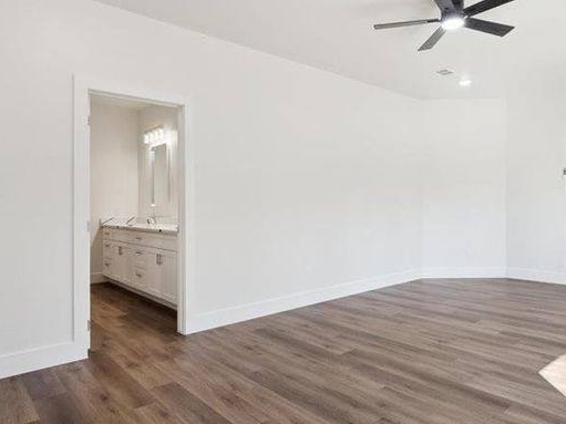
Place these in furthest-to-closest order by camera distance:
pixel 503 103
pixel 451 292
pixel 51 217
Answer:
pixel 503 103
pixel 451 292
pixel 51 217

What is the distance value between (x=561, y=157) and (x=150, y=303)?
599 cm

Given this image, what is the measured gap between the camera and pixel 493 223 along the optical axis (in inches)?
242

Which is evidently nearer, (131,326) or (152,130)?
(131,326)

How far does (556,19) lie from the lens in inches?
135

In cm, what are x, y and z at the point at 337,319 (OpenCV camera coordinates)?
(58, 111, 409)

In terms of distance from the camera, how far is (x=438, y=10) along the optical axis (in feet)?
10.9

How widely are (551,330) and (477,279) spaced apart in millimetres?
2606

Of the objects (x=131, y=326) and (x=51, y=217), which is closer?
(x=51, y=217)

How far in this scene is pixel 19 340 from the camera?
3.03 m

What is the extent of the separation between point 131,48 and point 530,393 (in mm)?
3939

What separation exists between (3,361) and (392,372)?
8.87 ft

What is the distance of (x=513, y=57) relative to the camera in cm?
436

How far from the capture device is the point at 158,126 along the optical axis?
20.2 feet

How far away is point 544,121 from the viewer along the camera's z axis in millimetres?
5686

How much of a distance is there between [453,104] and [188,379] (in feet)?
18.7

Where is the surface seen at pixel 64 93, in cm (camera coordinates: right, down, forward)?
(-164, -90, 323)

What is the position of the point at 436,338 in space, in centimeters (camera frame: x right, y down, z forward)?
(136, 111, 340)

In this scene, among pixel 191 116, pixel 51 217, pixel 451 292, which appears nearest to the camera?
pixel 51 217

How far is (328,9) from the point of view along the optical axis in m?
3.39

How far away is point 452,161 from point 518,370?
4.33 m

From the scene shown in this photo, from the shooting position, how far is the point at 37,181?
311cm
